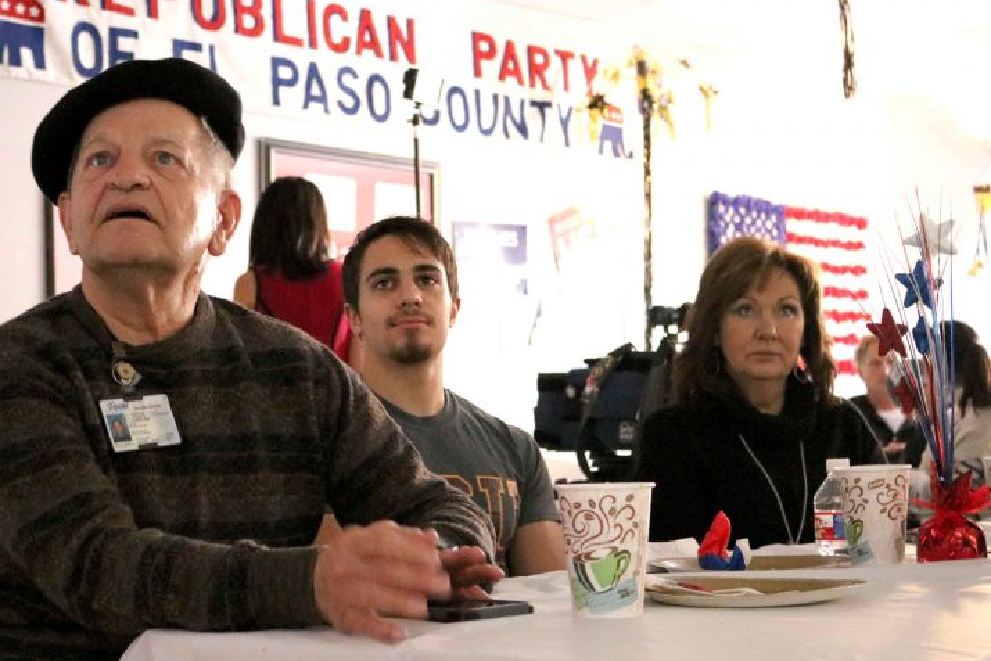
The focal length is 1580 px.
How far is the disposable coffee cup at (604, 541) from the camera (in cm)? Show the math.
Edge pixels: (603, 482), (603, 617)
True span ≈ 11.6 cm
Span in pixels = 617 - 482 = 135 px
Distance = focal length * true span / span in pixels = 1580 * 11.6 / 135 = 135.8 cm
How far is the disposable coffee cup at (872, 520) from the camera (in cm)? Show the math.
Edge pixels: (874, 464), (874, 563)
True span ≈ 12.0 cm
Span in pixels = 563 - 464 = 99 px
Distance = focal length * true span / span in pixels = 1580 * 12.0 / 99 = 191.5 cm
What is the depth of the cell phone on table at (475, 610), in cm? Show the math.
Edge pixels: (428, 613), (534, 607)
True span ≈ 9.2 cm
Span in pixels = sqrt((534 - 428)^2 + (613 - 607)^2) = 106 px
Distance = focal length * true span / span in pixels = 1580 * 9.2 / 106 = 137.1 cm
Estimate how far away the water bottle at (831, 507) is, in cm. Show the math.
Edge pixels: (831, 458), (829, 557)
True span ≈ 12.7 cm
Span in pixels = sqrt((831 - 829)^2 + (557 - 458)^2) = 99 px
Distance = focal length * true span / span in pixels = 1580 * 12.7 / 99 = 202.7 cm
